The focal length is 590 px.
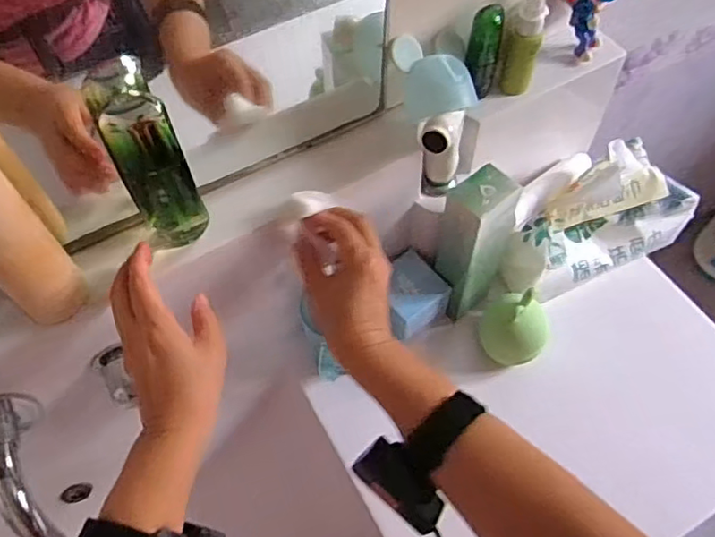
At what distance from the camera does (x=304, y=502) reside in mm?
617

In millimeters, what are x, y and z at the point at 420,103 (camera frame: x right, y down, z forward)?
(52, -141, 501)

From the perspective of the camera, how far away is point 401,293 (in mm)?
623

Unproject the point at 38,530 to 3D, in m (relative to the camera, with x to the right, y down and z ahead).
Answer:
(-0.258, 0.210, 0.468)

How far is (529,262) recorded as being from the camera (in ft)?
2.105

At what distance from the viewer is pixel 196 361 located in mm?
408

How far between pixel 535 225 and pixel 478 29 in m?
0.213

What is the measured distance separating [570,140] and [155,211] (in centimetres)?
49.8

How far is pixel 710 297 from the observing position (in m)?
1.634

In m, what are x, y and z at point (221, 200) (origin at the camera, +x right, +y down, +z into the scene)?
(-0.119, -0.060, 0.502)

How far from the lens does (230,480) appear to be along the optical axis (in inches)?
25.29

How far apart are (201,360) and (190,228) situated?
121 millimetres

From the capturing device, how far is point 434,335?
688mm

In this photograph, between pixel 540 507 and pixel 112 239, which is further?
pixel 112 239

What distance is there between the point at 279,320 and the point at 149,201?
230mm

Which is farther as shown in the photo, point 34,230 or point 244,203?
point 244,203

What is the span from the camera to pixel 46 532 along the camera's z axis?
47.4 centimetres

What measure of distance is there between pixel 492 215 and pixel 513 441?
197mm

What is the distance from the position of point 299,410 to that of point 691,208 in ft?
1.576

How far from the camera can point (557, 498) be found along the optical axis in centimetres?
37.4
